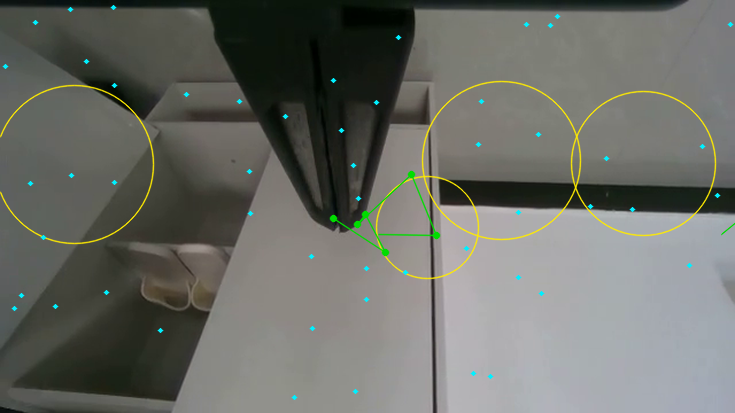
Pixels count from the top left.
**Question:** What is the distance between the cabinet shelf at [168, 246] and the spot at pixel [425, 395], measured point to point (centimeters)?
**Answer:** 38.1 cm.

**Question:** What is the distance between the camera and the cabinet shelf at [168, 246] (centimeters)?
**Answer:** 49.3 cm.

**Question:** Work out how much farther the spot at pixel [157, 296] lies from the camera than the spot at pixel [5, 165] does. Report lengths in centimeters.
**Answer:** 11.2 cm.

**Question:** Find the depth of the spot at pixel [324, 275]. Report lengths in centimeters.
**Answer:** 37.6 cm.

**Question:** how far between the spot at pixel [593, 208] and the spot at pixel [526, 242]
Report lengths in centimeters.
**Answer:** 15.7 cm.

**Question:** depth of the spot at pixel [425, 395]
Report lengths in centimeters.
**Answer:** 29.5 cm.

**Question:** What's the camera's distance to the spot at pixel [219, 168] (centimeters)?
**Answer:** 64.9 cm.

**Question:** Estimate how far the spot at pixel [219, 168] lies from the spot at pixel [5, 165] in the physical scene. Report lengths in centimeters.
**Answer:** 27.2 cm.

